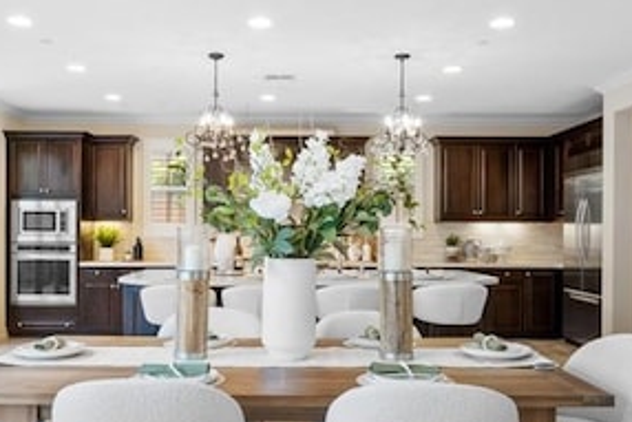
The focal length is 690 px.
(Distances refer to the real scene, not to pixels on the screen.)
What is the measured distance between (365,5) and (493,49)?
149 centimetres

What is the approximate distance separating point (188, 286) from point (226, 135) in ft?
11.9

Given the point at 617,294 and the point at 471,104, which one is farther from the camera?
the point at 471,104

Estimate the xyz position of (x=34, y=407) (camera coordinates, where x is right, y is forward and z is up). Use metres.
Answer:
(-0.83, 1.99, -0.58)

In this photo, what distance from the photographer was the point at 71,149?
7.78 metres

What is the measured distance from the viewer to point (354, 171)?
234 centimetres

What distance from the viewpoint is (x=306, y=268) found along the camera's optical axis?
241 cm

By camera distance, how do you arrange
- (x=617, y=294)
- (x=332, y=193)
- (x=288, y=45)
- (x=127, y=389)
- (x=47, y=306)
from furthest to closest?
(x=47, y=306) > (x=617, y=294) > (x=288, y=45) > (x=332, y=193) > (x=127, y=389)

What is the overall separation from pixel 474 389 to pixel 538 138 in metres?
6.96

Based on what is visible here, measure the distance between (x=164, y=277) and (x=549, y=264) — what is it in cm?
503

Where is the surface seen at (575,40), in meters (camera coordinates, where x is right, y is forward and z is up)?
(1.90, 5.17, 1.25)

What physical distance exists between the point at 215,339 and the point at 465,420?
1.27 meters

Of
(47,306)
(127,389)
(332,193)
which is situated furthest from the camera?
(47,306)

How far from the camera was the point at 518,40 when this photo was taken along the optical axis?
518cm

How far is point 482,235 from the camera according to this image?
28.0 feet

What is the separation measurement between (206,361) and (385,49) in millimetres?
3708

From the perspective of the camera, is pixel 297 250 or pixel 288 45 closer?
pixel 297 250

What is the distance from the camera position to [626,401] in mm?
2343

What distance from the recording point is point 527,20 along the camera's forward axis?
4.69 meters

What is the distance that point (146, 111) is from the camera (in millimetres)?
8194

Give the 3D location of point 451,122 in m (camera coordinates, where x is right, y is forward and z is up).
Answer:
(1.63, 8.45, 1.07)

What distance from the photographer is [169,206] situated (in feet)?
27.8

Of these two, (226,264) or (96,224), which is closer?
(226,264)
